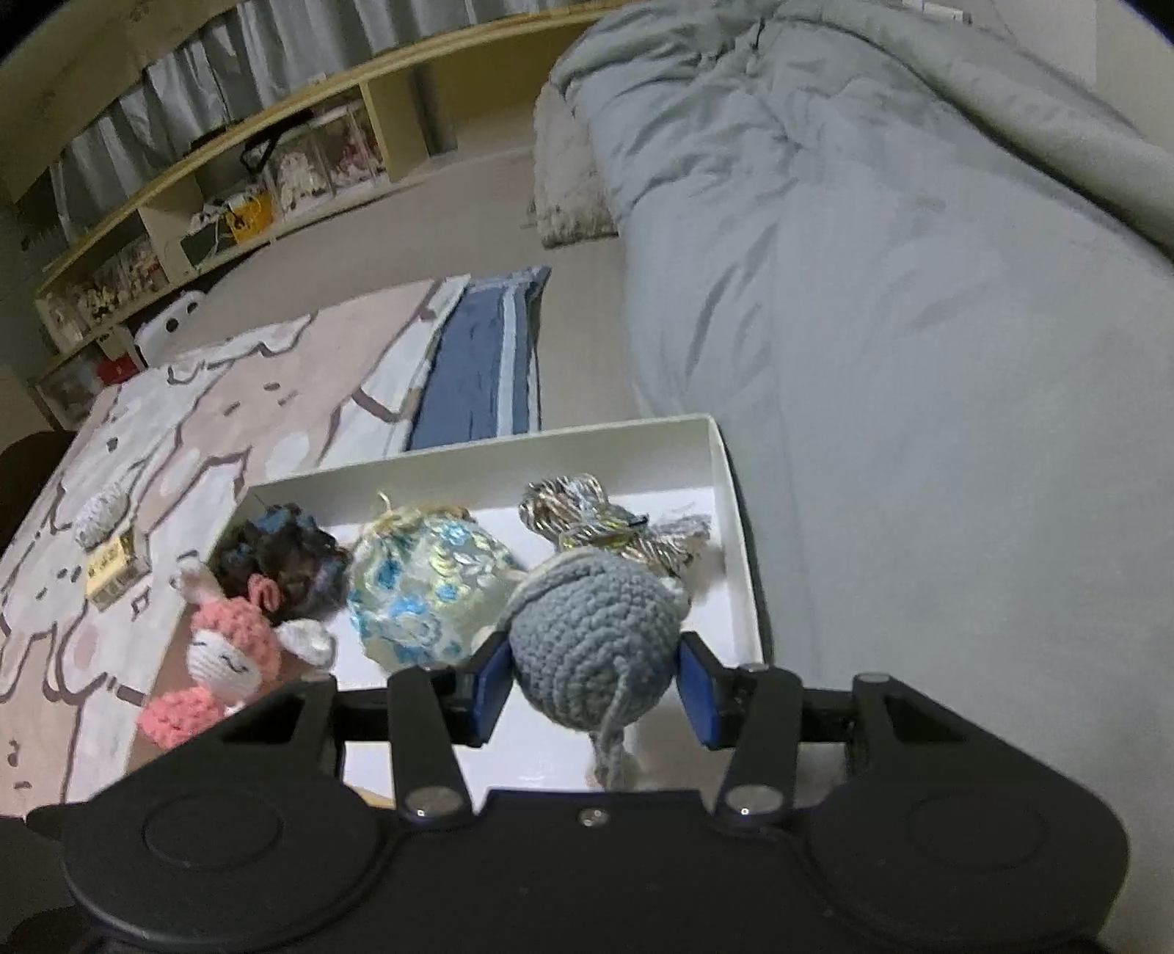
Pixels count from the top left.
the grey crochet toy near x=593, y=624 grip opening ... 4.3 centimeters.
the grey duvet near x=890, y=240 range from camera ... 20.3 centimeters.
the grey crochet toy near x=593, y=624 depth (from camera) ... 11.7 centimeters.
